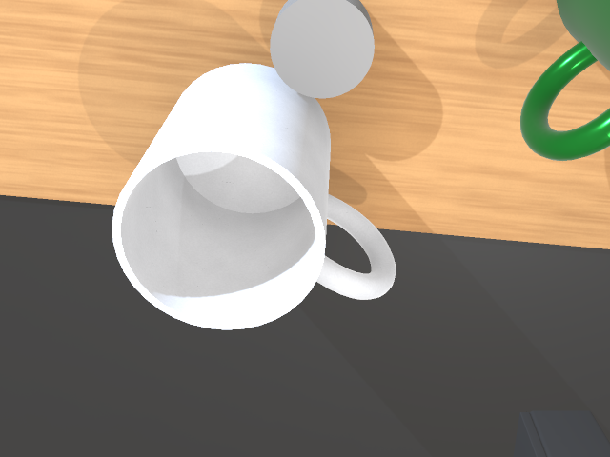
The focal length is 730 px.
- Depth comparison between the spot at pixel (178, 109) and the spot at pixel (245, 388): which is farther? Answer in JSON.
- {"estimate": "spot at pixel (245, 388)"}
- Depth comparison between the cap near (322, 46) and the mug near (237, 209): which is farther? Answer in JSON.
- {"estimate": "mug"}
- Depth comparison between the spot at pixel (200, 400) and the spot at pixel (221, 216): which is farther? Answer in JSON.
- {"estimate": "spot at pixel (200, 400)"}
- Depth comparison between the spot at pixel (91, 46) and the spot at pixel (138, 426): which is farther? Answer in JSON.
- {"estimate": "spot at pixel (138, 426)"}
- Would the spot at pixel (557, 195) be more than 73 centimetres from the camera in this shot? Answer in JSON.
- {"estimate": false}
- How far from the mug near (237, 209) is the cap near (322, 46) in centimetres? Answer in JSON.
- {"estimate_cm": 9.2}
